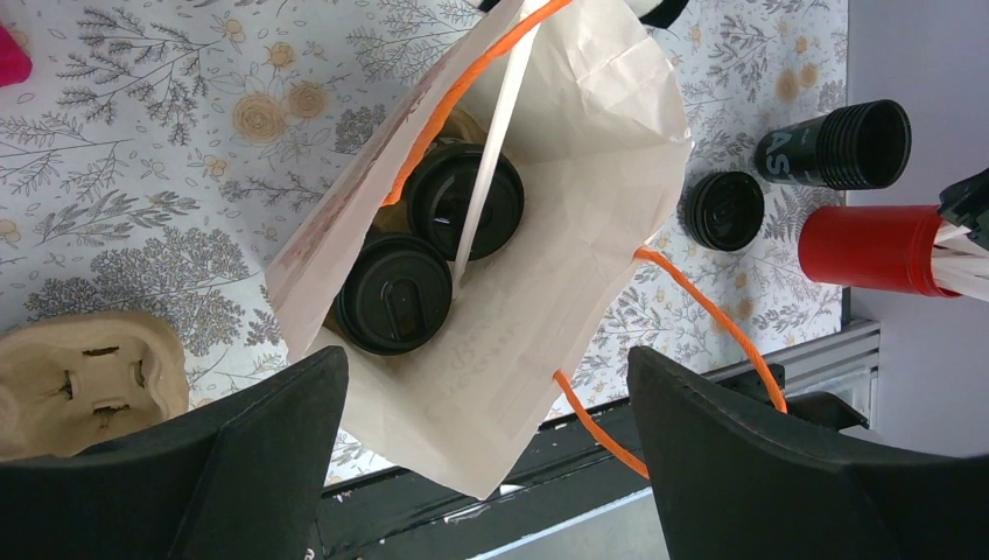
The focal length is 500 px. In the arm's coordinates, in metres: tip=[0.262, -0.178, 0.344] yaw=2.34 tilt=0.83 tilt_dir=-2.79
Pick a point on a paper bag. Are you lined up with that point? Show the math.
Paper bag: pixel (448, 403)
Where the gripper would land, going straight down: (371, 277)
Error right in the picture ≈ 0.035 m
Error up in the picture ≈ -0.073 m
Picture right, in the arm's axes = (cos(yaw), sin(yaw)) = (cos(2.34), sin(2.34)) = (-0.696, 0.718)
Picture up, in the arm's axes = (-sin(yaw), cos(yaw)) = (-0.718, -0.696)
Move = error right * picture right + error up * picture up = 0.035 * (-0.696, 0.718) + (-0.073) * (-0.718, -0.696) = (0.028, 0.076) m
New position = tip + move = (0.262, -0.178) + (0.028, 0.076) = (0.290, -0.102) m
Distance to move = sqrt(0.028^2 + 0.076^2) = 0.081 m
Lined up (within 0.02 m)? 0.081 >= 0.02, so no
